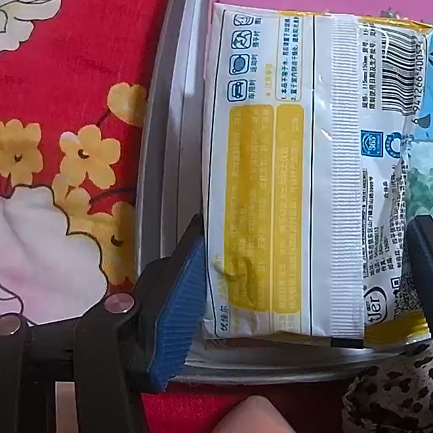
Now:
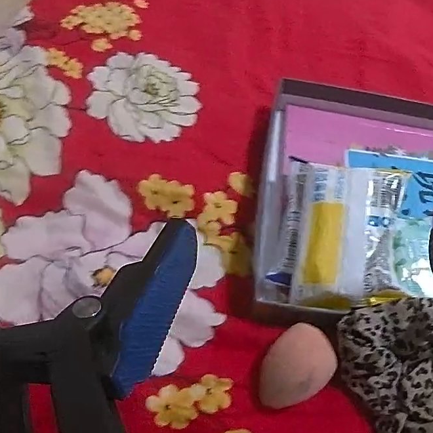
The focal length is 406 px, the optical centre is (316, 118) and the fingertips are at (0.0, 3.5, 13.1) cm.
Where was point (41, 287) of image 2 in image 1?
out of view
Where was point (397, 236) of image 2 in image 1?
[427, 180]
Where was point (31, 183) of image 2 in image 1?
out of view
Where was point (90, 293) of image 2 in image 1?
out of view
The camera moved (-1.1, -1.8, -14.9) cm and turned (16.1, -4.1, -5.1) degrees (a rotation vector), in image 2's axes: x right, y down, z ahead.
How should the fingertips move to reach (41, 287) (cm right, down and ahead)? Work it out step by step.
Same point in image 1: out of view, so can't triangulate
Depth by eye ≈ 19.0 cm
Right of the camera ≈ -16.9 cm
Down from the camera ≈ 10.3 cm
Offset = (right, down, depth) - fingertips = (-16.9, 10.3, 19.0) - (0.0, 3.5, 13.1) = (-16.9, 6.8, 5.9) cm
If I closed now, would that point be between the fingertips? no
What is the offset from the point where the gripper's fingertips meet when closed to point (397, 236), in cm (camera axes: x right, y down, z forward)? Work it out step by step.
Same point in image 1: (427, 180)
Lens distortion: small
Without the rotation = (427, 180) rotated by (-16.1, 4.1, 5.1) degrees = (459, 321)
Shift in y = 321 - 236 = 85 px
Pixels from centre = 321 - 118 = 203 px
Depth = (focal length * move down - pixels from centre * move ahead) / shift = (406 * (-1.8) - 203 * (-14.9)) / 85 = (-730.8 - (-3024.7)) / 85 = 2293.9 / 85 = 27.0 cm
Right of the camera ≈ 5.6 cm
Down from the camera ≈ 8.2 cm
Offset = (right, down, depth) - fingertips = (5.6, 8.2, 27.0) - (0.0, 3.5, 13.1) = (5.6, 4.7, 13.9) cm
If I closed now, would that point be between the fingertips? no
